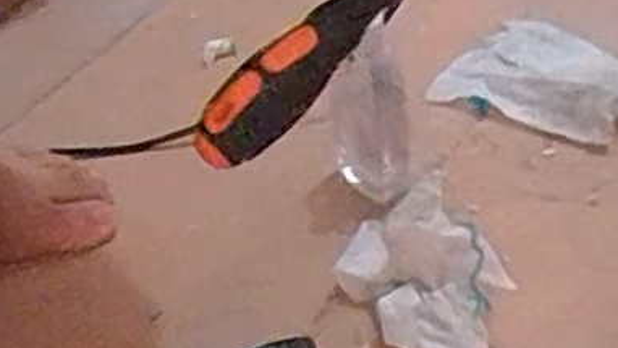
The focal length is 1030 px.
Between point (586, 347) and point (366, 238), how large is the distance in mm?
127

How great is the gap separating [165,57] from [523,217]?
1.027 feet

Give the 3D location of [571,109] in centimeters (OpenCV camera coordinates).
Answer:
(16.5, -4.1, 65.9)

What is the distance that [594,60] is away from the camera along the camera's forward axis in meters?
0.709

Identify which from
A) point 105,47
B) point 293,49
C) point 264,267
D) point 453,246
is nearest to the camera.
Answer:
point 293,49

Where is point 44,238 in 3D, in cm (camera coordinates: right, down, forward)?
(-15.9, 3.9, 61.3)

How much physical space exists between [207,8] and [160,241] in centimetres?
28.5

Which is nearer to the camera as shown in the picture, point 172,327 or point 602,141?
point 172,327

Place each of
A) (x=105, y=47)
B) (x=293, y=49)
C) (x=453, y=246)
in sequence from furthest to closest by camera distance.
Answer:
(x=105, y=47), (x=453, y=246), (x=293, y=49)

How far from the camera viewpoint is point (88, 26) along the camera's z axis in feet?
2.659

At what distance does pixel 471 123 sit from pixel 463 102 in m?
0.021

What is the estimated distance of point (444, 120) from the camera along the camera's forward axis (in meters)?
0.686

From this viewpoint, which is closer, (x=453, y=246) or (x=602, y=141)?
(x=453, y=246)

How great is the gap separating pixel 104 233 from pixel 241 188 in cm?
8.9

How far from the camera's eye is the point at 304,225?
622 millimetres

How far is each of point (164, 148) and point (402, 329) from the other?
22.9cm

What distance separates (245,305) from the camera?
0.583 m

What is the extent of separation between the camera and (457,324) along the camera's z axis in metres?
0.514

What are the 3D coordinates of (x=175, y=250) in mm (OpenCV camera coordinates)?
(-80, 45, 615)

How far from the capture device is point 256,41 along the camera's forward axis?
81.2 centimetres

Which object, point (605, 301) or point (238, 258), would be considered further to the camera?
point (238, 258)

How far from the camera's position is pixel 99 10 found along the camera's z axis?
2.707ft

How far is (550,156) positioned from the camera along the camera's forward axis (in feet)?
2.129
